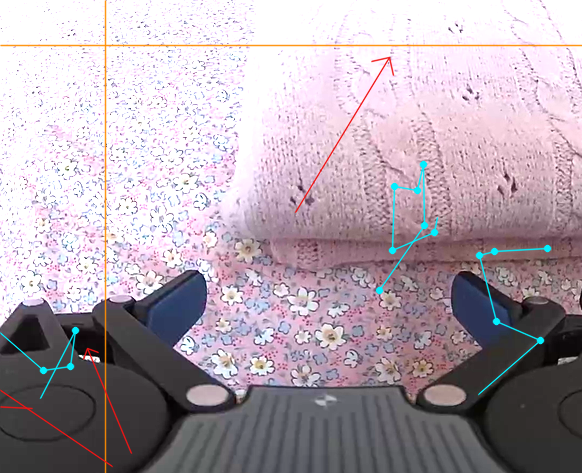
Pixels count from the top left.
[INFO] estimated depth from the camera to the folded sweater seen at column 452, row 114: 15.0 cm
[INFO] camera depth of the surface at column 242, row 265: 17.7 cm
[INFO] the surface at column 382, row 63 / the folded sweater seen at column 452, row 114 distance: 3.9 cm
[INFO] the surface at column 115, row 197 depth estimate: 19.7 cm
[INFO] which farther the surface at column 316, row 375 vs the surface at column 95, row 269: The surface at column 95, row 269
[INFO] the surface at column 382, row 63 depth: 16.2 cm
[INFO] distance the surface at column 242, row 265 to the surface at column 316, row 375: 5.7 cm
